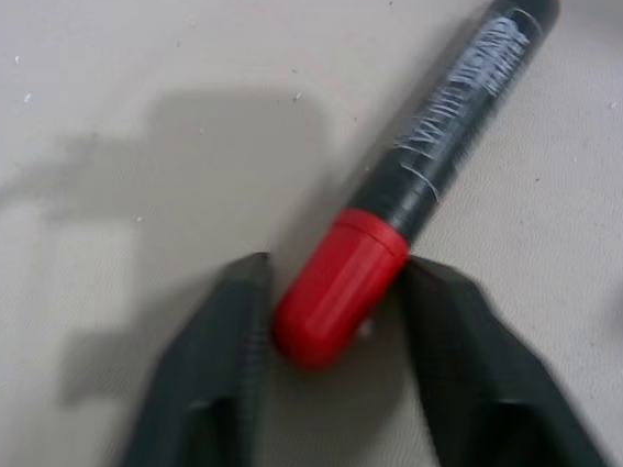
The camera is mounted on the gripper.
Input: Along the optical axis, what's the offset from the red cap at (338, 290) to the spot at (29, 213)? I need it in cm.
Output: 2
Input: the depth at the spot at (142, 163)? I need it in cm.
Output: 11
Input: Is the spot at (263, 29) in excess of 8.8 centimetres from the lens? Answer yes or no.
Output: yes
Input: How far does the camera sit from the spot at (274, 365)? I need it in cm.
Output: 9
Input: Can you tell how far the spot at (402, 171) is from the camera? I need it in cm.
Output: 10
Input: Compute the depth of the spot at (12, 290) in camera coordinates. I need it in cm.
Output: 10
